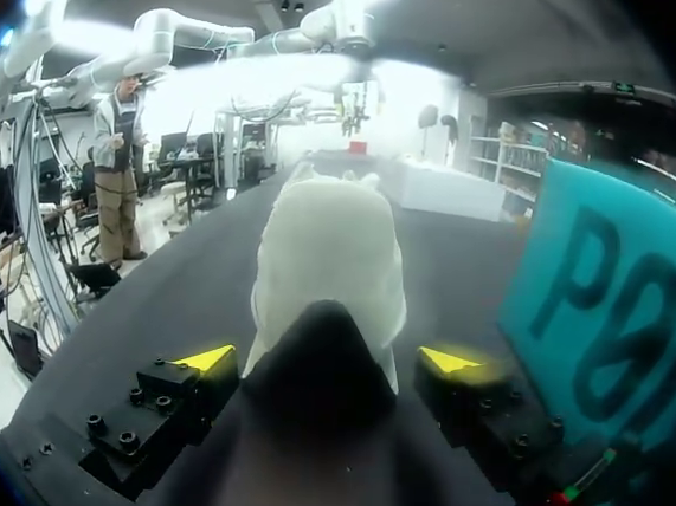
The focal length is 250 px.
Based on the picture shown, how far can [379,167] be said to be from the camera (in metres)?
0.811

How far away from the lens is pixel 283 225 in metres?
0.089

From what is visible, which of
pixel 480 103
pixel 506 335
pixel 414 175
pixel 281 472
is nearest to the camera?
pixel 281 472

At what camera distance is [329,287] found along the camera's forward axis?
0.091 m

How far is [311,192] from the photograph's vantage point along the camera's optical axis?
84 mm

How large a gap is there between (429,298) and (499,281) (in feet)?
0.413

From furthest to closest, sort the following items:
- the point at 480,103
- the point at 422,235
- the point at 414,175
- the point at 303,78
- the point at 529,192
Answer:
1. the point at 480,103
2. the point at 529,192
3. the point at 303,78
4. the point at 414,175
5. the point at 422,235

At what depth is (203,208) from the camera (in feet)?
6.267

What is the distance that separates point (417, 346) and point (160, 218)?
3.463 m

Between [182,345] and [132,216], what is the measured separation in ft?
7.232

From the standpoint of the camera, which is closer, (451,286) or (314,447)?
(314,447)

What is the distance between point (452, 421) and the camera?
65 millimetres

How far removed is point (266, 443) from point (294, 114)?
10.671 ft

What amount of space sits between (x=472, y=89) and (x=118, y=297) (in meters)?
5.970

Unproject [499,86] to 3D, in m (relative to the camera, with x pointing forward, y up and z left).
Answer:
(3.306, 3.270, -3.175)

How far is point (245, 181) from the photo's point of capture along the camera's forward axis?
2481mm

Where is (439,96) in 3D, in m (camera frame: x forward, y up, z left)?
(4.017, 3.170, -2.074)

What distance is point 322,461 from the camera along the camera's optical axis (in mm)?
91

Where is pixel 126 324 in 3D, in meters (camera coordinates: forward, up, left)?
(0.150, -0.060, 0.181)

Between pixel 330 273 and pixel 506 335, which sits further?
pixel 506 335

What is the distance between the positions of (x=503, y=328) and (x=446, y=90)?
5482 mm

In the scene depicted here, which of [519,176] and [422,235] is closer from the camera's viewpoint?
[422,235]

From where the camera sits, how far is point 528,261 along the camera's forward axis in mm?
164
